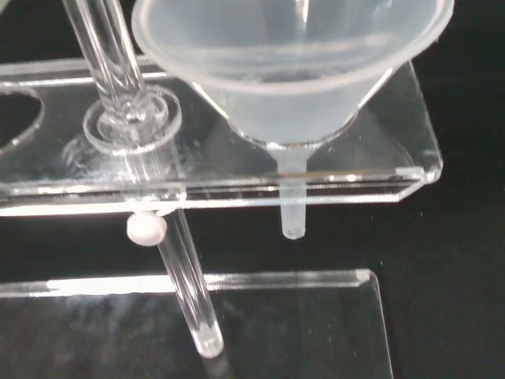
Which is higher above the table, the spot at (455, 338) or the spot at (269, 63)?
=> the spot at (269, 63)
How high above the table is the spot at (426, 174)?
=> about 17.6 centimetres
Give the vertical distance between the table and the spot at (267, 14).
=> about 19.7 centimetres
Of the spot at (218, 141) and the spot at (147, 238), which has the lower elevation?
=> the spot at (147, 238)
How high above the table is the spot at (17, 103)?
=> about 17.4 centimetres
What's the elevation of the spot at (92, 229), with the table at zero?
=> about 0.0 centimetres
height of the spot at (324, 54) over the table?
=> about 18.5 centimetres
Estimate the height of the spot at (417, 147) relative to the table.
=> about 17.6 centimetres
